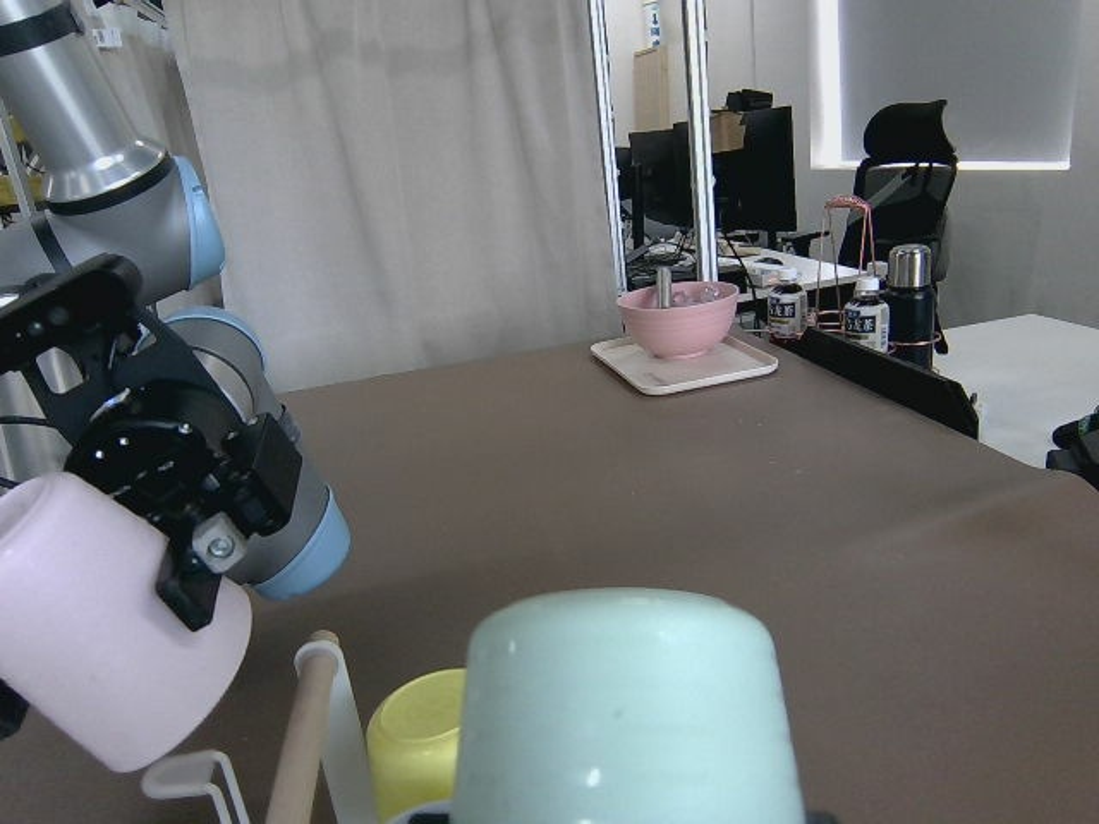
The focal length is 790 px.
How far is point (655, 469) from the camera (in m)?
0.89
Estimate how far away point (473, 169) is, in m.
1.94
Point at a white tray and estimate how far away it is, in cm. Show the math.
Position in the image: (730, 361)
Edges: (607, 365), (777, 365)
Size in the image = 777 − 607 = 170 px
Actual size ≈ 26.2 cm
Depth = focal length × actual size ÷ size in the image = 790 × 26.2 ÷ 170 = 121.8 cm
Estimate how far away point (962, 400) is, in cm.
88.5
